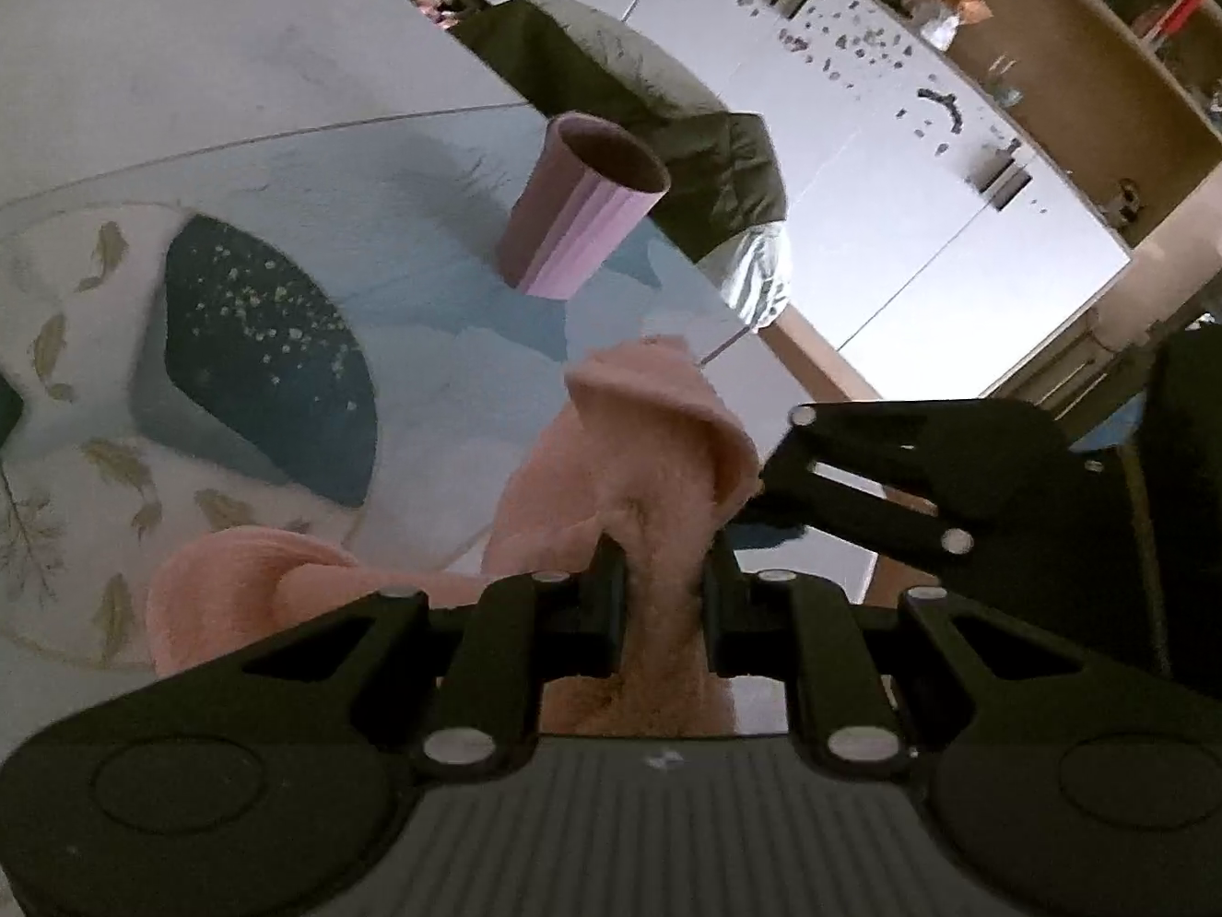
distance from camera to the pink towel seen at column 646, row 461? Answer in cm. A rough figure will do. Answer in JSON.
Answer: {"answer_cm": 14}
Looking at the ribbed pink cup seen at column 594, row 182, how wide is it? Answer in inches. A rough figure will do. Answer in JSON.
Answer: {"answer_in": 3}
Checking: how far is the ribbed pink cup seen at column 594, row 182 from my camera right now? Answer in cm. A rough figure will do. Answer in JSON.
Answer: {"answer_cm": 36}
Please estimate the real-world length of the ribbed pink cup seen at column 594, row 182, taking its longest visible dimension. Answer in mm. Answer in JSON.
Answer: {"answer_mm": 117}
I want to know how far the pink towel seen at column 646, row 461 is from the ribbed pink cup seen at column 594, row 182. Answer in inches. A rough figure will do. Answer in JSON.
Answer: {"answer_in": 10}
